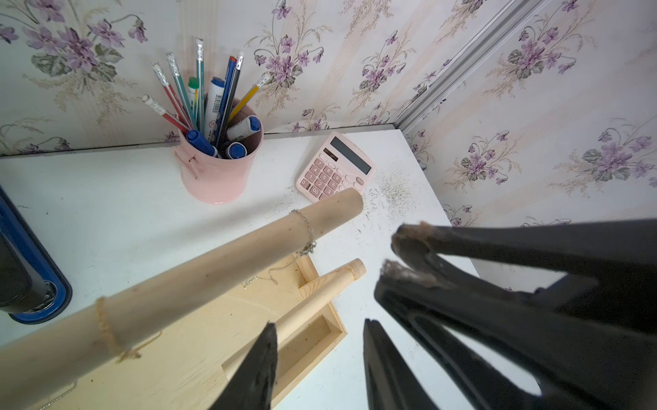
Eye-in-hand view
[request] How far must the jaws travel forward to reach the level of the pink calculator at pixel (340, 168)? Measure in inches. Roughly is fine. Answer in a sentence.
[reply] Depth-wise, along the approach, the pink calculator at pixel (340, 168) lies in front of the fingers by 15 inches.
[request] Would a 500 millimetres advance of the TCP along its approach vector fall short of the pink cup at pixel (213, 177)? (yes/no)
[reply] No.
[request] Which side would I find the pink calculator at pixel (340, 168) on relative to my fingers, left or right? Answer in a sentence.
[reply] Relative to the gripper, the pink calculator at pixel (340, 168) is on the right.
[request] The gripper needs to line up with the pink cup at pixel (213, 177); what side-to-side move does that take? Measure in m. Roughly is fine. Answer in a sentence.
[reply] The off-center distance of the pink cup at pixel (213, 177) from the gripper centerline is 0.13 metres to the left.
